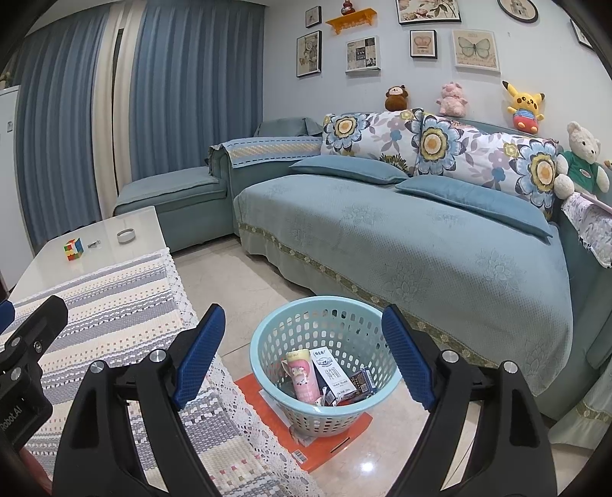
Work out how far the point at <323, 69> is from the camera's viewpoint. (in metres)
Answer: around 1.594m
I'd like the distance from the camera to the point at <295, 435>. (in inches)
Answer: around 16.7in
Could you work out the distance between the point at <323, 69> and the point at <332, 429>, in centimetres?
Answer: around 226.0cm
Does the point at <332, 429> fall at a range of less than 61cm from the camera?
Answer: yes
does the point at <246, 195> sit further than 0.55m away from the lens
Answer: yes
